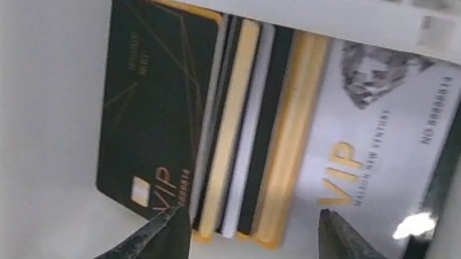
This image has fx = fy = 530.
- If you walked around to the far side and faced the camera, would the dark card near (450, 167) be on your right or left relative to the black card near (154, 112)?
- left
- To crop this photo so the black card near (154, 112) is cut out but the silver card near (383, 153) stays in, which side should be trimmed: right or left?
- left
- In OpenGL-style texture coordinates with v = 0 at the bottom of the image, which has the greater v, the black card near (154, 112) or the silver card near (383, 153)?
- the black card
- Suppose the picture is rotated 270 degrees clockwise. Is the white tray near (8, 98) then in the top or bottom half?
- bottom
